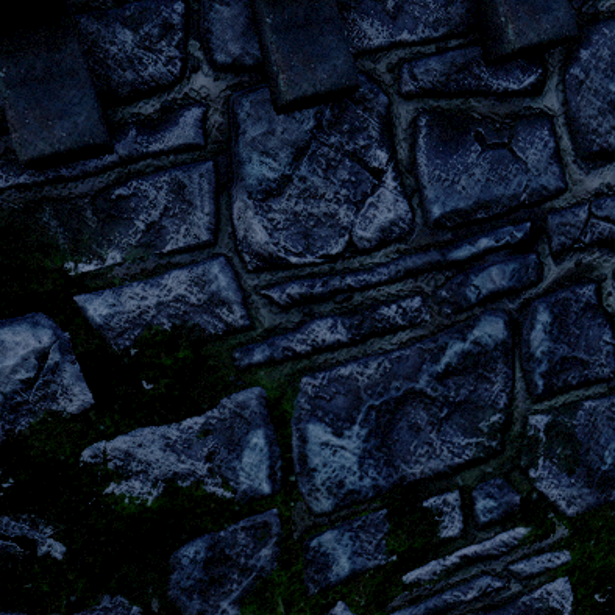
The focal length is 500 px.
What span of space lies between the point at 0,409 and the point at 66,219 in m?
0.85

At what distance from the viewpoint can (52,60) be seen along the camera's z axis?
170 cm

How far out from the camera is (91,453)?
217 centimetres

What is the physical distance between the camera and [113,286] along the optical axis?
205 centimetres

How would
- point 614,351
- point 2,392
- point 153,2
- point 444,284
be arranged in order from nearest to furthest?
point 153,2
point 2,392
point 444,284
point 614,351

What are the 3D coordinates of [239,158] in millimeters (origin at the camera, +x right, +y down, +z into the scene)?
(-295, -637, 2079)

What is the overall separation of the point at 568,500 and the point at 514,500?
36 cm

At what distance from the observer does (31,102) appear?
169 cm

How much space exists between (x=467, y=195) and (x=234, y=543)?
6.60ft

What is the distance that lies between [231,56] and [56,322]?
1.32 metres

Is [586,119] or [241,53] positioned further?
[586,119]

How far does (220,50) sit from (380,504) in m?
2.28

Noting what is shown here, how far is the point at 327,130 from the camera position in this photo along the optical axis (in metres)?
2.16

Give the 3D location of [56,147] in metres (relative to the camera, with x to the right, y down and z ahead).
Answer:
(-0.90, -0.58, 1.70)

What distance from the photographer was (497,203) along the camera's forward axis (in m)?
2.46

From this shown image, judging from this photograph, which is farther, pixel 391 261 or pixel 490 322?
pixel 490 322

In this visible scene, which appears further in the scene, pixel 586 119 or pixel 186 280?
pixel 586 119

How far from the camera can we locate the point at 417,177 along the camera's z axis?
2318 mm

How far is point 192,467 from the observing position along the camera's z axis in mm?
2319

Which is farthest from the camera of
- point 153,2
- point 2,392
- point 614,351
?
point 614,351

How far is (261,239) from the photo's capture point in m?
2.18

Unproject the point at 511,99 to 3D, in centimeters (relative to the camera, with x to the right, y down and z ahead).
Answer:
(94, -98, 236)

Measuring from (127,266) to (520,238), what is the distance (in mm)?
1875
